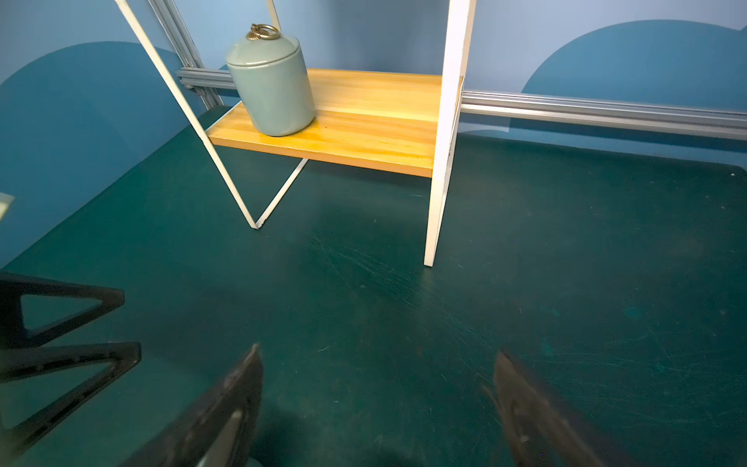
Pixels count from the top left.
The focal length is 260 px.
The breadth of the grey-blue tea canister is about 7.5 cm.
